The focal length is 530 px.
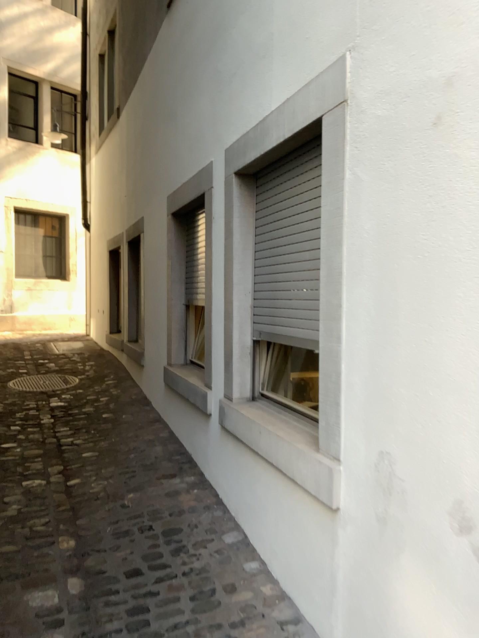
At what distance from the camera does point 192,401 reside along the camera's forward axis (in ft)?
11.5

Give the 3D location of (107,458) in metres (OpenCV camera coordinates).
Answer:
(-0.86, 0.91, 3.44)

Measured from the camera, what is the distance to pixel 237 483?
8.78 ft

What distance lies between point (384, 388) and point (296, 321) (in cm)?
79

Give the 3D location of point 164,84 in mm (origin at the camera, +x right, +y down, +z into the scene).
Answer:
(-606, -1860, 4266)

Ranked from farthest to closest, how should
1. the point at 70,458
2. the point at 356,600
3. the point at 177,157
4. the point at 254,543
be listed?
the point at 177,157
the point at 70,458
the point at 254,543
the point at 356,600

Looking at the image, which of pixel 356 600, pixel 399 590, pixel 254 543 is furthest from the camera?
pixel 254 543

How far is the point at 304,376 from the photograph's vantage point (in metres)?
2.37

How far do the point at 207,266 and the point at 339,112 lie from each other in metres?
1.58

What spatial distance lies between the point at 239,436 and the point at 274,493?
46 centimetres

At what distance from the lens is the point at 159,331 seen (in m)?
4.35

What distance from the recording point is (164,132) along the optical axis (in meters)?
4.22

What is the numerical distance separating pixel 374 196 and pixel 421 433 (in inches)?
26.5

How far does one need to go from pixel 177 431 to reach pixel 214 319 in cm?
116

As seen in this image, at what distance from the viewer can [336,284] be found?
1.73 m

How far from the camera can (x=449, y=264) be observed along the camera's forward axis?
48.8 inches

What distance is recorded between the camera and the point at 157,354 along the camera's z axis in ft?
14.5

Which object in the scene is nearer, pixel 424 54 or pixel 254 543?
pixel 424 54

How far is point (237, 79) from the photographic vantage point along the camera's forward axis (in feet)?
8.68

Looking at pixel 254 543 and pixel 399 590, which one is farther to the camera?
pixel 254 543

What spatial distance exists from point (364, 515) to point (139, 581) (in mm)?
1102

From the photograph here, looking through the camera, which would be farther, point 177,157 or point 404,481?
point 177,157

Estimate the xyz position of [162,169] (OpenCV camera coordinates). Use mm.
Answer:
(-629, -1186, 4281)
